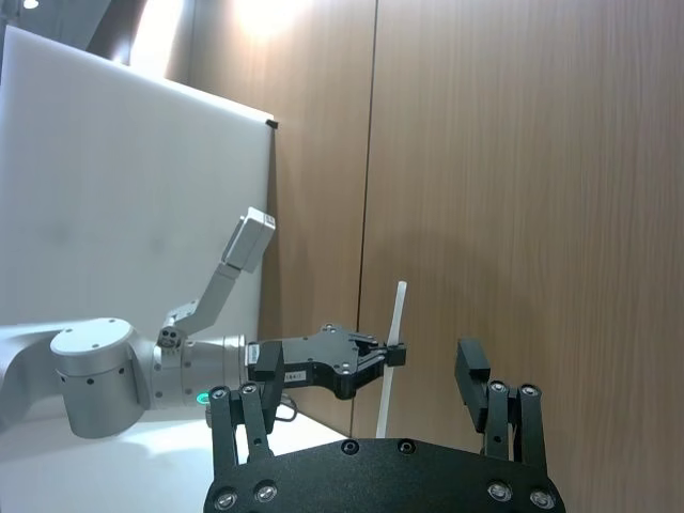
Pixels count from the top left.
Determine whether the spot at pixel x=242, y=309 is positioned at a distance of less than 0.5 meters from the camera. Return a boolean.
false
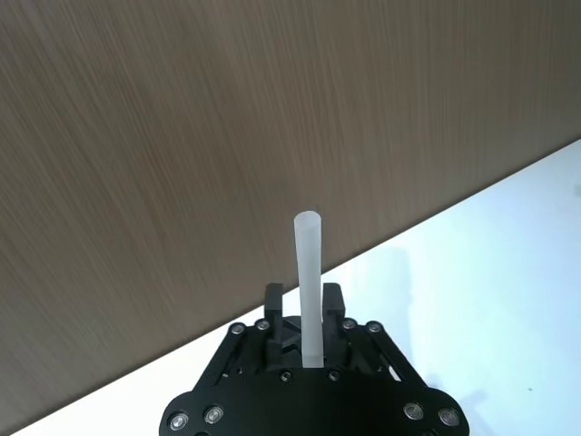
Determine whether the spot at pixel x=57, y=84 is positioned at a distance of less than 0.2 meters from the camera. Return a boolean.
false
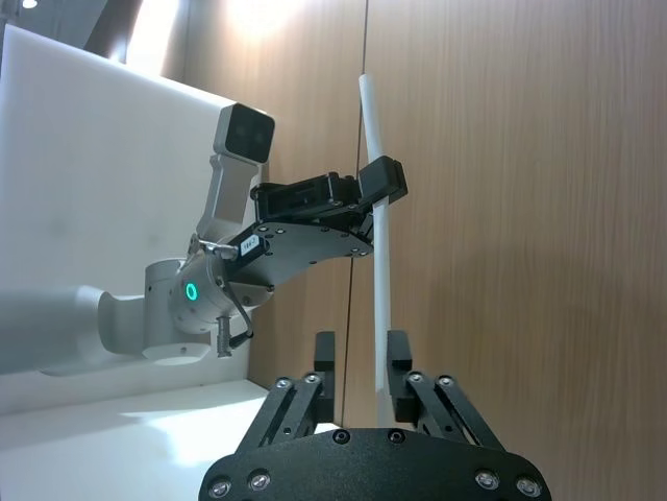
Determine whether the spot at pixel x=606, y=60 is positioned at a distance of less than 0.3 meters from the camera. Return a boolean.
false
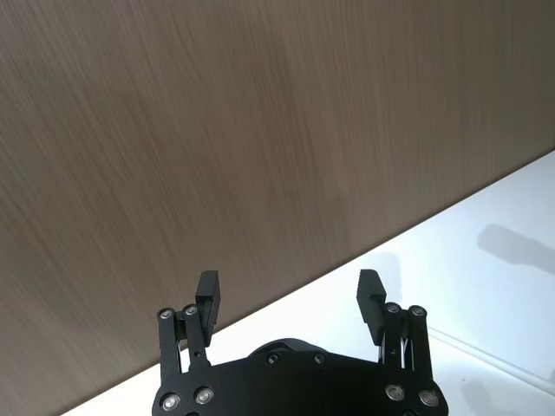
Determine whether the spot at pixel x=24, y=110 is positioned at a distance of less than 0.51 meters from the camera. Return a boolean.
true
